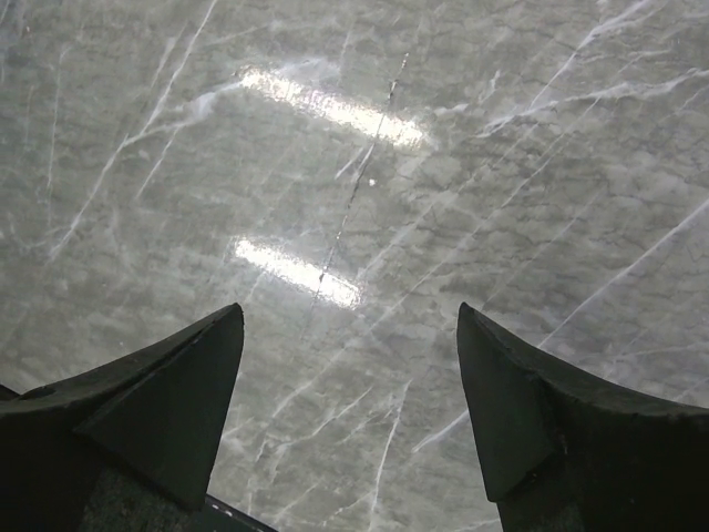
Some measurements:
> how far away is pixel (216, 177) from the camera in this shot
284 millimeters from the camera.
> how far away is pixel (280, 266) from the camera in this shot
283 millimeters from the camera.
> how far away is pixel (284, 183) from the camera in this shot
275 millimeters from the camera.
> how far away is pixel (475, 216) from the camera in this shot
254 millimeters from the camera.
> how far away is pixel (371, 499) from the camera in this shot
292 millimeters from the camera.
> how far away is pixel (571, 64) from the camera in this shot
234 millimeters from the camera.
